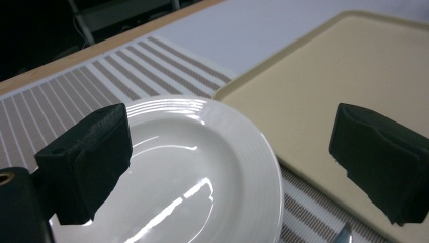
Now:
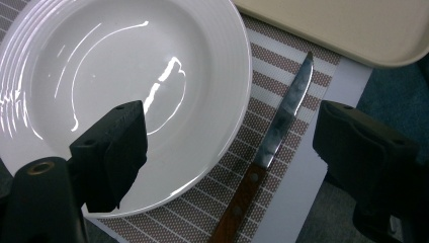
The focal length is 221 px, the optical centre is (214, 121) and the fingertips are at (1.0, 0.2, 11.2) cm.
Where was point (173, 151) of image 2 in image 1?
out of view
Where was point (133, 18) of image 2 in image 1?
[184, 140]
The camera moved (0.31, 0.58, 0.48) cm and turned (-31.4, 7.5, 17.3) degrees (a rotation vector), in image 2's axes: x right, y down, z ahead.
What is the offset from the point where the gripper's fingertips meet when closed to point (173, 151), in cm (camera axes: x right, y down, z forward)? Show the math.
In image 1: out of view, so can't triangulate
Estimated depth ~ 16.5 cm
Right of the camera = (x - centre x) * depth / focal length = (173 - 214) * 16.5 / 221 = -3.1 cm
Down from the camera = (y - centre y) * depth / focal length = (151 - 121) * 16.5 / 221 = 2.2 cm
From the fingertips = (right, down, depth) - fingertips = (-3.1, 2.2, 16.5) - (1.0, 0.2, 11.2) = (-4.1, 2.0, 5.3) cm
Between the fingers? no
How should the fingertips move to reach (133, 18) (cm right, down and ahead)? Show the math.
In image 1: (184, 140)
Lens distortion: small
Without the rotation = (184, 140) rotated by (31.4, -7.5, -17.3) degrees = (137, 26)
Parallax in y = 26 - 18 = 8 px, too small to triangulate
Estimated depth ~ 20.0 cm
Right of the camera ~ -7.5 cm
Down from the camera ~ -9.4 cm
From the fingertips = (right, down, depth) - fingertips = (-7.5, -9.4, 20.0) - (1.0, 0.2, 11.2) = (-8.5, -9.6, 8.8) cm
Between the fingers? no
